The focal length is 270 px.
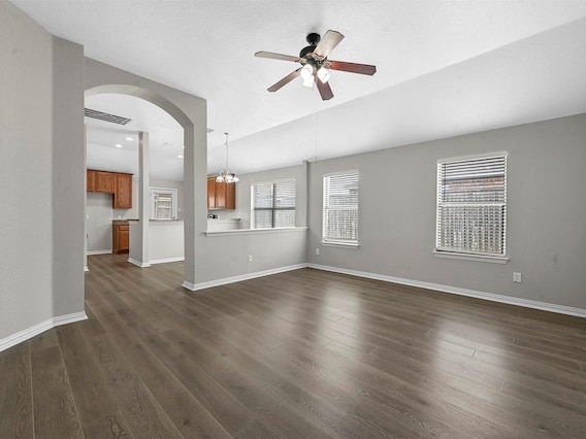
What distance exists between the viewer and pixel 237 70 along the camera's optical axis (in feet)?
10.0

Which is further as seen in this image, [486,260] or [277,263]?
[277,263]

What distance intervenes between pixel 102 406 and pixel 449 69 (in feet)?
13.7

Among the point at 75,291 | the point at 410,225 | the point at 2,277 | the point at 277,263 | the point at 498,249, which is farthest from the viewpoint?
the point at 277,263

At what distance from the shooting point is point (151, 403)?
5.14ft

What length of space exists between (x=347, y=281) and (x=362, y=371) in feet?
8.99

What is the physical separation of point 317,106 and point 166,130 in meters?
3.07

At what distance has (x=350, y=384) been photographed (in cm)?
176

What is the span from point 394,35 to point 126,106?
154 inches

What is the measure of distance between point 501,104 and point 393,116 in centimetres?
129

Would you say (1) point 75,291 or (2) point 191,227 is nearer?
(1) point 75,291

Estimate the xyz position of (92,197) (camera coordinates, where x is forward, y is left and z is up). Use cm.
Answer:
(760, 564, 62)

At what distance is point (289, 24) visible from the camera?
7.53ft

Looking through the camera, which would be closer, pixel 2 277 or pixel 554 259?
pixel 2 277

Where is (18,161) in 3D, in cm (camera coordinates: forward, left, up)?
(229, 232, 49)

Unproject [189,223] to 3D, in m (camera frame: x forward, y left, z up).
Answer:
(3.99, 1.54, -0.05)

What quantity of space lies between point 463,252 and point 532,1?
9.90ft

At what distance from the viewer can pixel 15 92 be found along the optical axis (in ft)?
7.45

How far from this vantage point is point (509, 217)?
3544 mm

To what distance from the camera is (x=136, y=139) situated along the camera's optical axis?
19.2 ft

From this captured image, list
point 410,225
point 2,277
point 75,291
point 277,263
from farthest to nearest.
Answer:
point 277,263 → point 410,225 → point 75,291 → point 2,277

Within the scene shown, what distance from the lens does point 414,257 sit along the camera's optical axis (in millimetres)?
4420

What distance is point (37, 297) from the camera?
248 centimetres
